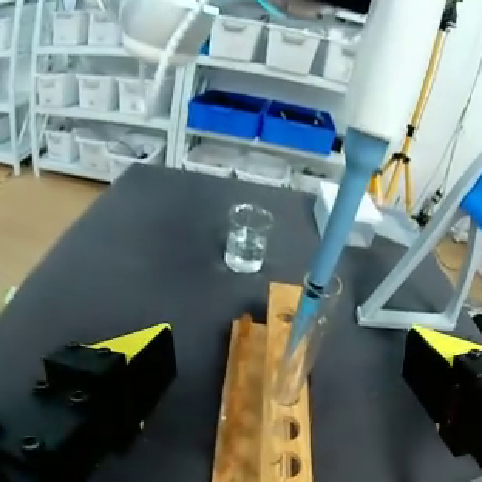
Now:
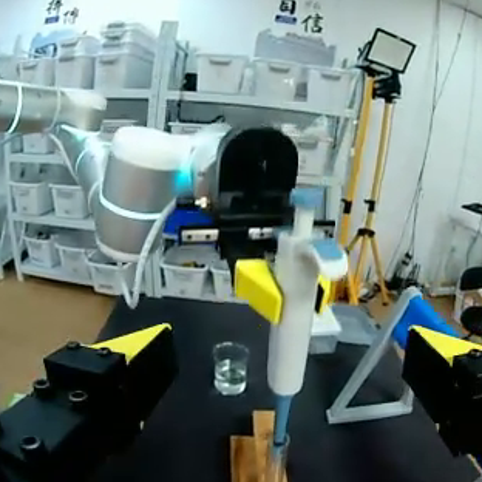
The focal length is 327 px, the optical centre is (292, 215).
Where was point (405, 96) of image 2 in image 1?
[459, 28]
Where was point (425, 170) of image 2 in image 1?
[468, 109]
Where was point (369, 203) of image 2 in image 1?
[409, 128]
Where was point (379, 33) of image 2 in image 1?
out of view
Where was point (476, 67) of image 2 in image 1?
out of view
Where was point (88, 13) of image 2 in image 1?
out of view
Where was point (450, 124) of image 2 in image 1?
out of view
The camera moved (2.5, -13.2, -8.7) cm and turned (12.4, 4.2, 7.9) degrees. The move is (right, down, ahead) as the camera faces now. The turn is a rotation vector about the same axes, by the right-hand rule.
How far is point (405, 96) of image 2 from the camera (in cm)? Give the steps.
Match in image 1: (459, 28)
Lens distortion: too large to triangulate
Estimated depth ~ 241.1 cm
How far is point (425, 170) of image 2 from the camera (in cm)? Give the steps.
Match in image 1: (468, 109)
Lens distortion: too large to triangulate
Estimated depth ~ 262.1 cm
